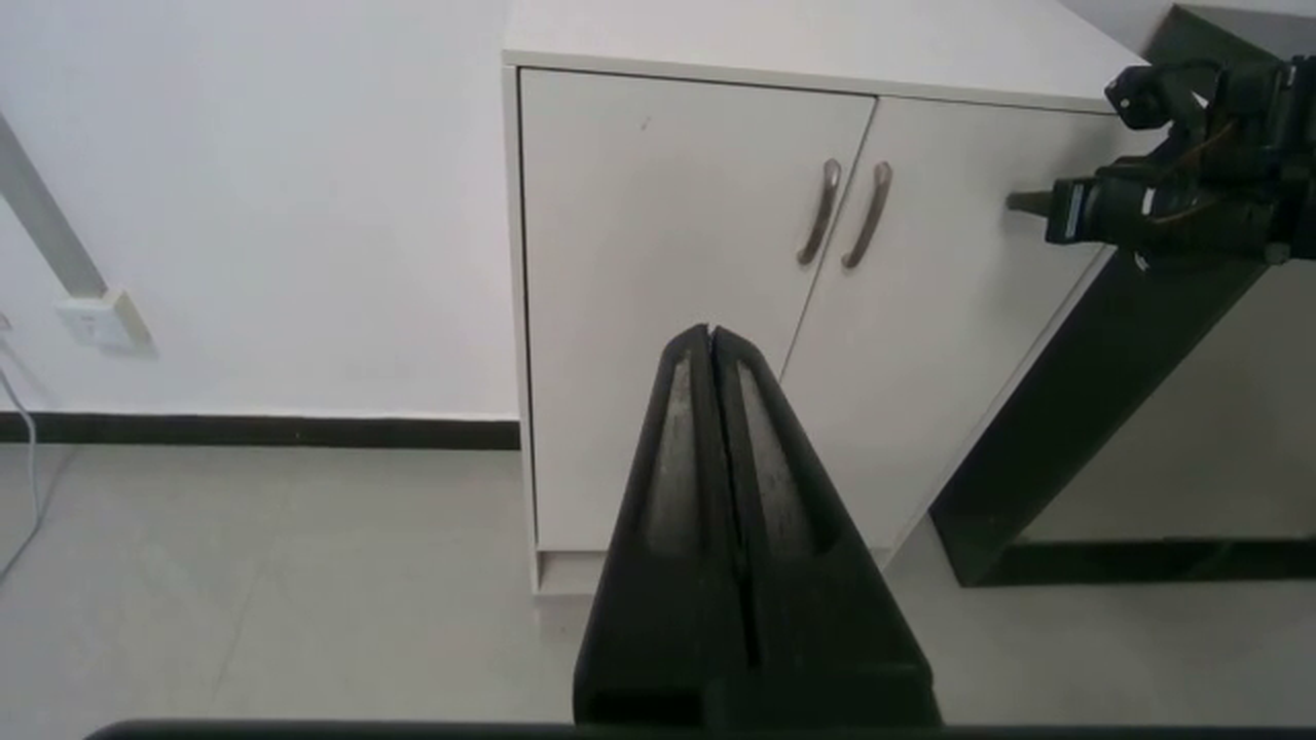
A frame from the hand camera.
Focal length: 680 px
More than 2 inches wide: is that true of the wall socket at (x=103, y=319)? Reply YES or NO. YES.
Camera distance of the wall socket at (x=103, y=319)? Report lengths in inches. About 38.8 inches.
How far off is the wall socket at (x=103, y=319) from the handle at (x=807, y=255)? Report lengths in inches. About 40.1 inches.
